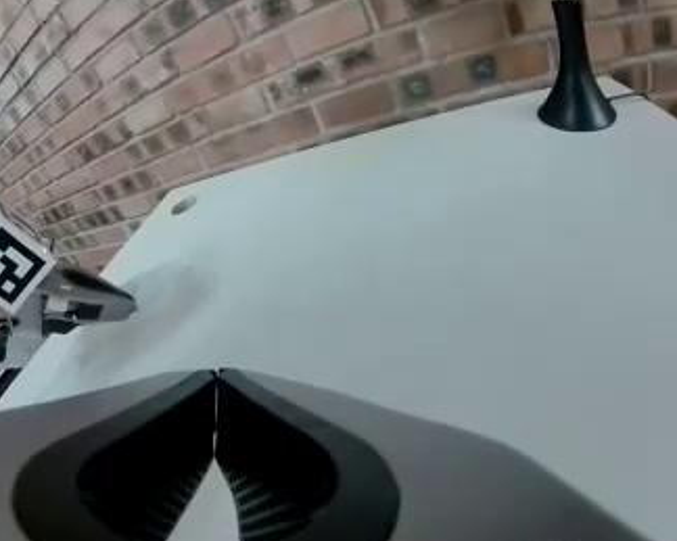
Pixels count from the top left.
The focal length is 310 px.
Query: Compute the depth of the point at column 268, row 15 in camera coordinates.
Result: Approximately 35.9 centimeters.
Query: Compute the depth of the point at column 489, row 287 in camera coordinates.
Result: Approximately 24.0 centimeters.
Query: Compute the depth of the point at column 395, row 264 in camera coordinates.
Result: Approximately 28.1 centimeters.
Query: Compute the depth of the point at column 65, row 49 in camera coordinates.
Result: Approximately 35.2 centimeters.
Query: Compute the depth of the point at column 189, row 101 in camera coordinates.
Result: Approximately 45.2 centimeters.
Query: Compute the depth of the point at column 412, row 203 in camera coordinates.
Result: Approximately 33.2 centimeters.
